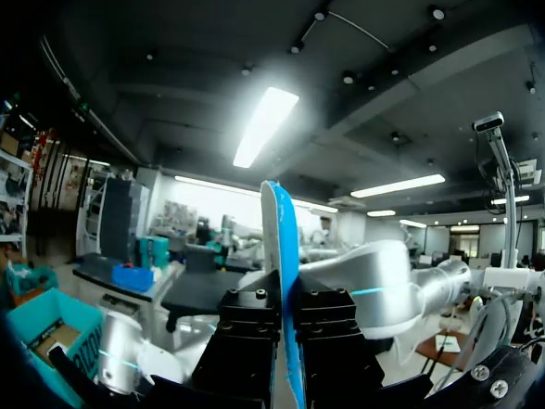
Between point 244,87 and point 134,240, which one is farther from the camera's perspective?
point 244,87

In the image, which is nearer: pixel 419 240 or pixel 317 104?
pixel 317 104

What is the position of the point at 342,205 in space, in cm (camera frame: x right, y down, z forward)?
(192.8, 2.8, 517.7)

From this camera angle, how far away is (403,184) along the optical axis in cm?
328.0

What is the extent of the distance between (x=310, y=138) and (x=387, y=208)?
4100mm

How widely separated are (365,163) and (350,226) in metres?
2.180

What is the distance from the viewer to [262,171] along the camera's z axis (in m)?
4.992

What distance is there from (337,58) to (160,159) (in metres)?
4.922

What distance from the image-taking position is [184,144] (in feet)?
14.115

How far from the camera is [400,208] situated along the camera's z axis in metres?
5.067

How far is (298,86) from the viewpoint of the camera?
2.119 metres

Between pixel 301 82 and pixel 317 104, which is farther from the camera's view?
pixel 317 104

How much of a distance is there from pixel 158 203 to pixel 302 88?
186.07 inches

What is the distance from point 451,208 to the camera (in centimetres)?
434.7

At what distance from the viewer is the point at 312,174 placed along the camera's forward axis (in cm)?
468.5

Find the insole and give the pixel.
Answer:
(283,282)

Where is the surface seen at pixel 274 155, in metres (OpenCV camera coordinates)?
(0.043, -1.038, 4.063)

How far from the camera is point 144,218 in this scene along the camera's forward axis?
432.6cm
